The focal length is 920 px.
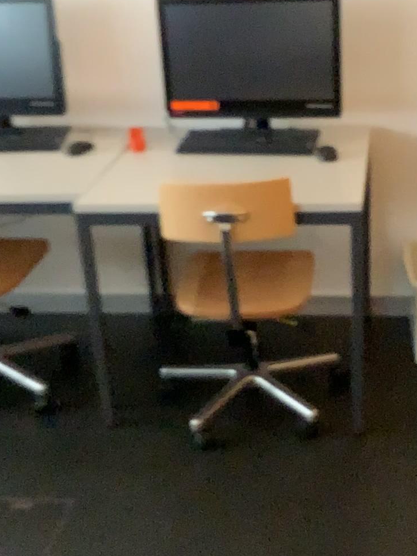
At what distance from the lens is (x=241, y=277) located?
283 centimetres

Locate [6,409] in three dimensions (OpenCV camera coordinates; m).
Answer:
(-0.64, 0.42, 3.00)

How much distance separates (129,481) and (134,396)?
45 cm

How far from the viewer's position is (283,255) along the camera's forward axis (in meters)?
2.82

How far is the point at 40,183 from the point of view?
2.80m

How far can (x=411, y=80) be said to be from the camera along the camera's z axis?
3.06m

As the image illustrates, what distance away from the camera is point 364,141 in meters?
2.77

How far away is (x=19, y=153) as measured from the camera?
3.07 m

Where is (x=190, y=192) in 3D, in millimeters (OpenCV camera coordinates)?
(-50, -232, 2486)

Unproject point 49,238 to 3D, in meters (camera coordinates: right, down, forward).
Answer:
(-0.53, -0.13, 3.09)

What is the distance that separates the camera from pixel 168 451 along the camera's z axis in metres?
2.71

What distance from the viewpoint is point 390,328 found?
341 cm

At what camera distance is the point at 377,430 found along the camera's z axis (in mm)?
2726
